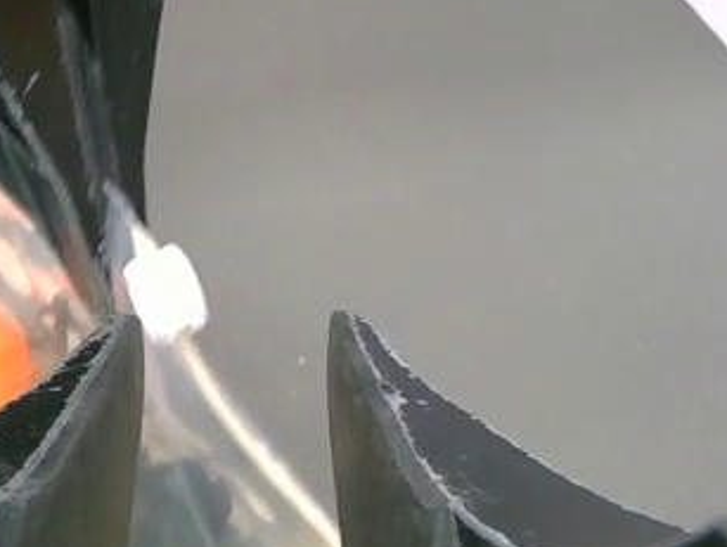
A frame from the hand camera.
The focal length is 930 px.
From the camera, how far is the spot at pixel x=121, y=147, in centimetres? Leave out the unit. 18.7
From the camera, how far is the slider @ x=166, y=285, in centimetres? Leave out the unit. 16.6
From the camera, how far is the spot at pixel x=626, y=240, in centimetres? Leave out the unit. 63.3
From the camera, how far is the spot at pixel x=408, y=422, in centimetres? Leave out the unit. 10.1
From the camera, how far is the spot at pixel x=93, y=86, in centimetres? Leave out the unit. 17.6
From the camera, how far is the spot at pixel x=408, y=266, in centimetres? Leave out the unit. 56.6
